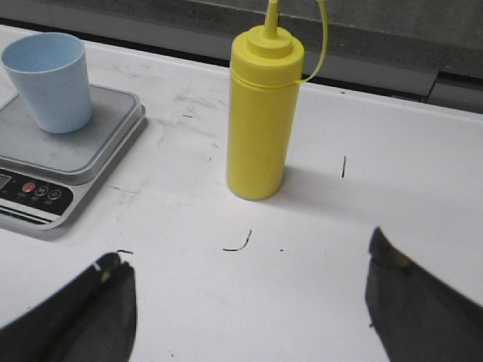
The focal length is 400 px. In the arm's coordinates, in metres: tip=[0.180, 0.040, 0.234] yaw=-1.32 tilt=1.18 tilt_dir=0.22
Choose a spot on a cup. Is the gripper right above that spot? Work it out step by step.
Cup: at (47, 87)
Where the gripper would land: below the image
Offset right in the image ≈ -0.178 m
Offset up in the image ≈ 0.267 m
Image right, in the arm's axes = (cos(yaw), sin(yaw)) = (cos(-1.32), sin(-1.32)) = (0.248, -0.969)
Image up, in the arm's axes = (-sin(yaw), cos(yaw)) = (0.969, 0.248)
Move = offset right × image right + offset up × image up = -0.178 × (0.248, -0.969) + 0.267 × (0.969, 0.248) = (0.215, 0.239) m
Goal = tip + move = (0.180, 0.040) + (0.215, 0.239) = (0.395, 0.279) m
Distance to move = √(0.215² + 0.239²) = 0.321 m
Lined up (within 0.02 m)? 0.321 ≥ 0.02, so no
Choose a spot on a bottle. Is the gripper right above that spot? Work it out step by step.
Bottle: at (267, 58)
Where the gripper would land: below the image
Offset right in the image ≈ 0.023 m
Offset up in the image ≈ 0.234 m
Image right, in the arm's axes = (cos(yaw), sin(yaw)) = (cos(-1.32), sin(-1.32)) = (0.248, -0.969)
Image up, in the arm's axes = (-sin(yaw), cos(yaw)) = (0.969, 0.248)
Move = offset right × image right + offset up × image up = 0.023 × (0.248, -0.969) + 0.234 × (0.969, 0.248) = (0.232, 0.036) m
Goal = tip + move = (0.180, 0.040) + (0.232, 0.036) = (0.412, 0.076) m
Distance to move = √(0.232² + 0.036²) = 0.235 m
Lined up (within 0.02 m)? 0.235 ≥ 0.02, so no
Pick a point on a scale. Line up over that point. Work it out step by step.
Scale: at (41, 176)
Where the gripper would land: below the image
Offset right in the image ≈ -0.196 m
Offset up in the image ≈ 0.232 m
Image right, in the arm's axes = (cos(yaw), sin(yaw)) = (cos(-1.32), sin(-1.32)) = (0.248, -0.969)
Image up, in the arm's axes = (-sin(yaw), cos(yaw)) = (0.969, 0.248)
Move = offset right × image right + offset up × image up = -0.196 × (0.248, -0.969) + 0.232 × (0.969, 0.248) = (0.176, 0.247) m
Goal = tip + move = (0.180, 0.040) + (0.176, 0.247) = (0.356, 0.287) m
Distance to move = √(0.176² + 0.247²) = 0.303 m
Lined up before the move (within 0.02 m)? 0.303 ≥ 0.02, so no
